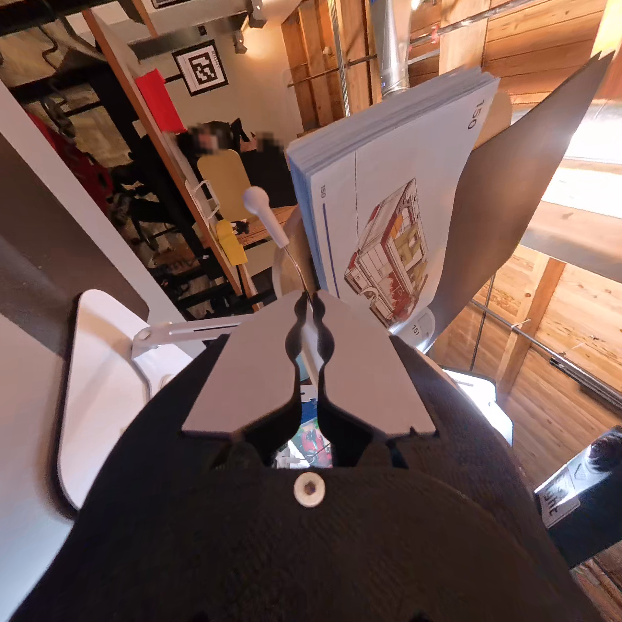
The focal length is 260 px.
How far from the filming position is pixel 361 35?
3.47 metres

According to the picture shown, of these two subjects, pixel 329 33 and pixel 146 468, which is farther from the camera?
pixel 329 33

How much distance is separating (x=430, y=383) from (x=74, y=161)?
1.92 meters

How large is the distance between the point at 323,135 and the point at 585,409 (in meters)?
4.14

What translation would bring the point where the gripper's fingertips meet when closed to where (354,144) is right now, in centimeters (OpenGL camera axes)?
(1.8, 6.0, 3.6)

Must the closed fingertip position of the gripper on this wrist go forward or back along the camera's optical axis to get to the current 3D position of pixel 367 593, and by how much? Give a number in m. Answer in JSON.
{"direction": "back", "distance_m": 0.106}

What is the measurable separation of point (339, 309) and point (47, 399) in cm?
16.9

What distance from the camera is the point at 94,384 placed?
0.17 meters

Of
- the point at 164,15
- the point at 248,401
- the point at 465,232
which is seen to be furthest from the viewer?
the point at 164,15

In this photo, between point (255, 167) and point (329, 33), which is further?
point (329, 33)

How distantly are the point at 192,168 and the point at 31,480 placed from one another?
188.6cm

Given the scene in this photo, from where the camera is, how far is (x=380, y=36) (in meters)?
2.30

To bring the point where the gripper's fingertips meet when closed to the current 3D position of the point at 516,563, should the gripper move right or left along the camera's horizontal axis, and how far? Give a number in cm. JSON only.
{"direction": "right", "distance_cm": 3.3}

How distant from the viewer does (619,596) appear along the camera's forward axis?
9.635ft

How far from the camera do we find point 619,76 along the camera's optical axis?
1.48 meters

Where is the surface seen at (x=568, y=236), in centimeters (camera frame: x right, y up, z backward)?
(156.8, 45.3, -159.0)

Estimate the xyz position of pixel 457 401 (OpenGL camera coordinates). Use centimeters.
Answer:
(4.0, -2.5, -7.2)

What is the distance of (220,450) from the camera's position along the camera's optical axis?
0.06 m

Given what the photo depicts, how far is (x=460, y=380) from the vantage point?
58.2 cm

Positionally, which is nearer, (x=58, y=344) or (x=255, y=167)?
(x=58, y=344)

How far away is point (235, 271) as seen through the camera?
1710 mm

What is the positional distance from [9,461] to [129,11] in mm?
1941

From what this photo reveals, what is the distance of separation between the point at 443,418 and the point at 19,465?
180 mm

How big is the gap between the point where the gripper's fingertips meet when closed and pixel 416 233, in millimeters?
86

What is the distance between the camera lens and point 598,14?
65.25 inches

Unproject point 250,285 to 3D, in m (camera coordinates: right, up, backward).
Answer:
(-0.416, 0.177, -1.798)

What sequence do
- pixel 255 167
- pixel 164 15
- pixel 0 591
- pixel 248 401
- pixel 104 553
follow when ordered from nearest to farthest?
pixel 104 553, pixel 248 401, pixel 0 591, pixel 255 167, pixel 164 15
